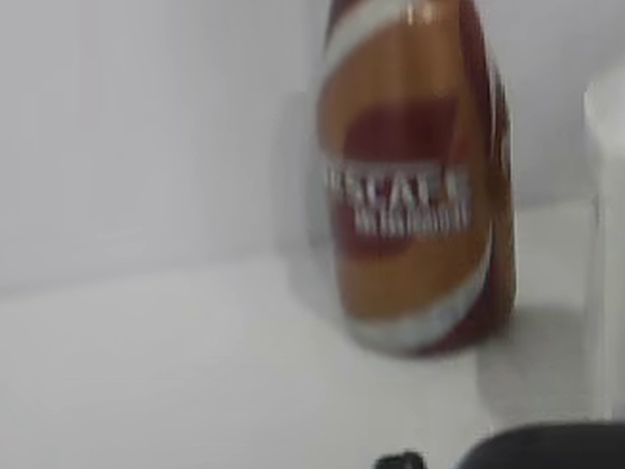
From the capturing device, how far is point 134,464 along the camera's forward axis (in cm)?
25.7

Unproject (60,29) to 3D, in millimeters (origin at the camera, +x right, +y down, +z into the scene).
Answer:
(-81, -66, 321)

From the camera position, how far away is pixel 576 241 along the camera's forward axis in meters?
0.34

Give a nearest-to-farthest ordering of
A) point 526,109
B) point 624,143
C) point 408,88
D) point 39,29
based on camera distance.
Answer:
point 624,143
point 408,88
point 39,29
point 526,109

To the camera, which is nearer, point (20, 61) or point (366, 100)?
point (366, 100)

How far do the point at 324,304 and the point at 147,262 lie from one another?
0.08 metres

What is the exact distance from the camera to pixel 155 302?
33.7 cm

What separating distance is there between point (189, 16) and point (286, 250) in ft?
0.30

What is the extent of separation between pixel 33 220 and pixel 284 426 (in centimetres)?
13.6

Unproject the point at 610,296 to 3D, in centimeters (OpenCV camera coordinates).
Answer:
(6.3, 1.3, 19.1)

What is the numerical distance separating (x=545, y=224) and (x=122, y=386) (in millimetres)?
168

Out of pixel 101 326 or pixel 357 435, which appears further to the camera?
pixel 101 326

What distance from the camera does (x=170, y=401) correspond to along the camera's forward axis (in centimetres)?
28.1

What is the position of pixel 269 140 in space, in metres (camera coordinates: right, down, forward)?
(-0.015, -0.034, 0.344)

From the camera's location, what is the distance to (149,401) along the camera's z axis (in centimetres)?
28.2

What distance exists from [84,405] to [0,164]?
3.86 inches

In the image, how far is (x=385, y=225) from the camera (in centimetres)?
26.2

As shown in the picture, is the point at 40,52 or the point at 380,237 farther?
the point at 40,52

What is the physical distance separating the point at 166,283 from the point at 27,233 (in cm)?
5.1

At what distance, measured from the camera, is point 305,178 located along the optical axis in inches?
13.83

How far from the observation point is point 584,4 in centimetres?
33.9

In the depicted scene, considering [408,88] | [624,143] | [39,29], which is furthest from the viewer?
[39,29]

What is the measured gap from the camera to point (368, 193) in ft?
0.85
